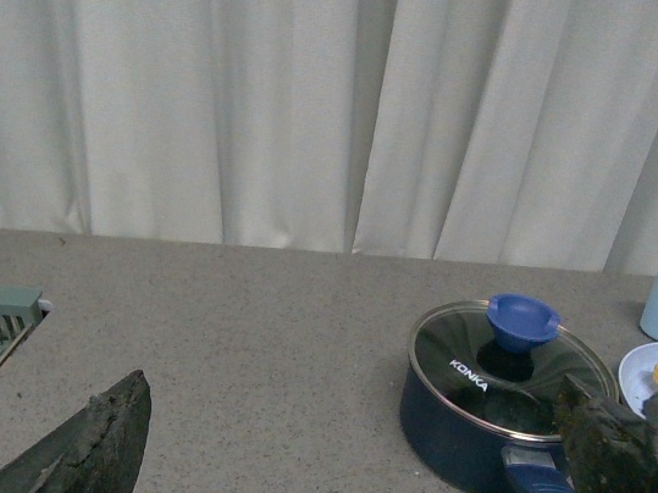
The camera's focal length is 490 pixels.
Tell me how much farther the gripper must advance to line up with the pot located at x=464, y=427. Around 19.2 centimetres forward.
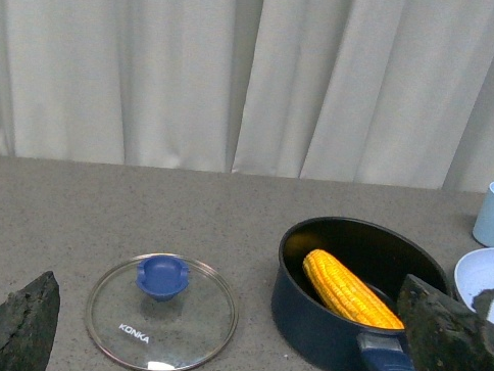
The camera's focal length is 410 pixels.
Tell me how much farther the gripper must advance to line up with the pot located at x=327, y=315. Around 19.2 centimetres forward.
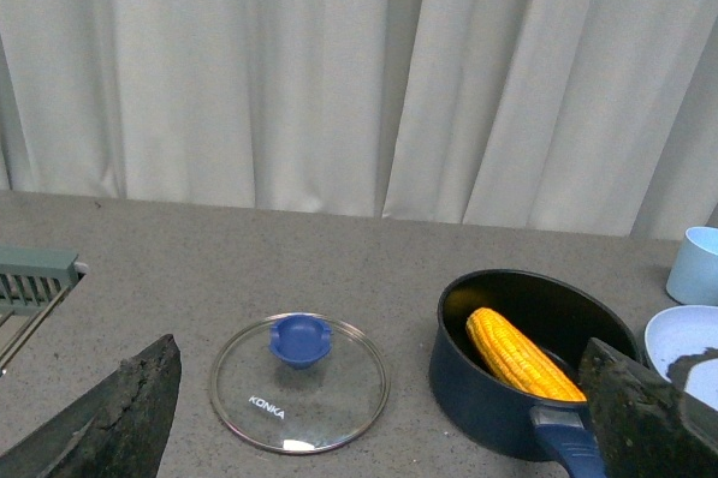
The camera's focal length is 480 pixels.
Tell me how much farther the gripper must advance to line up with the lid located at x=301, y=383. Around 26.0 centimetres forward.
